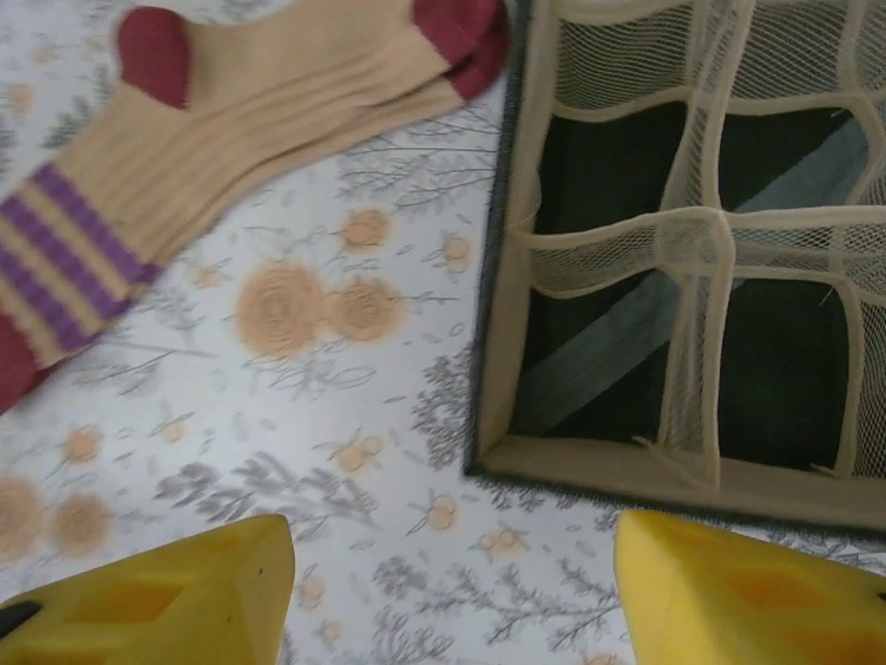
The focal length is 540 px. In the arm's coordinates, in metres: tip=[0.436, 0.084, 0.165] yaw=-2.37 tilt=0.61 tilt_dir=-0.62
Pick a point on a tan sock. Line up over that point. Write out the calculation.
Tan sock: pixel (265, 112)
Where the gripper would land: (492, 464)
Error right in the image ~ -0.103 m
Error up in the image ~ 0.167 m
Image right, in the arm's axes = (cos(yaw), sin(yaw)) = (cos(-2.37), sin(-2.37)) = (-0.717, -0.697)
Image up, in the arm's axes = (-sin(yaw), cos(yaw)) = (0.697, -0.717)
Move = error right * image right + error up * image up = -0.103 * (-0.717, -0.697) + 0.167 * (0.697, -0.717) = (0.190, -0.048) m
New position = tip + move = (0.436, 0.084) + (0.190, -0.048) = (0.626, 0.036) m
Length of the move = sqrt(0.190**2 + (-0.048)**2) = 0.196 m
Lined up before the move (within 0.02 m)? 0.196 >= 0.02, so no
